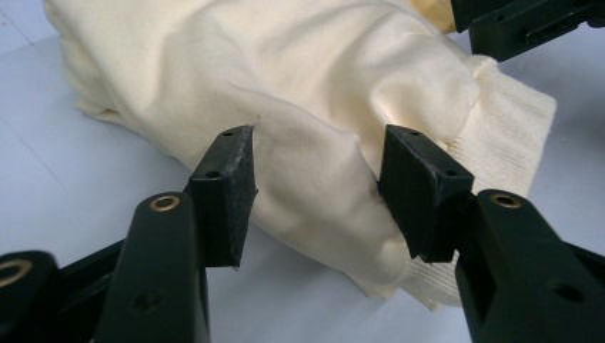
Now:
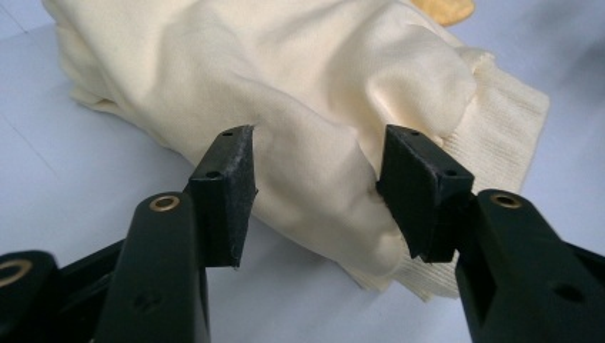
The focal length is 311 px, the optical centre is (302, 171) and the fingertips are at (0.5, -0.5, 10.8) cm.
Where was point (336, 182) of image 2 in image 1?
[336, 186]
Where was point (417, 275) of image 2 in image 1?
[423, 283]
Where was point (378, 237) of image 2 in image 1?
[381, 244]
